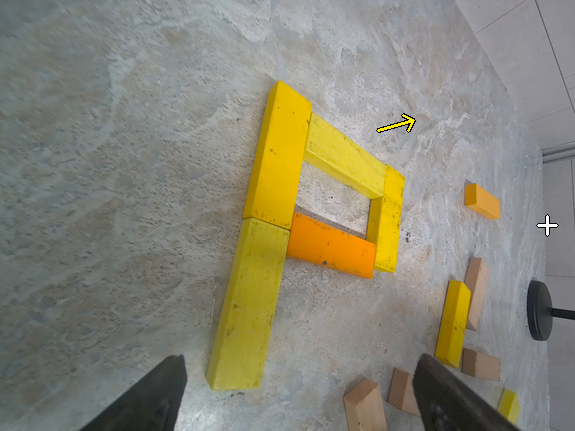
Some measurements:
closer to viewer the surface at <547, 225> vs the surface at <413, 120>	the surface at <413, 120>
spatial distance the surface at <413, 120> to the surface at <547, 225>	26.0 inches
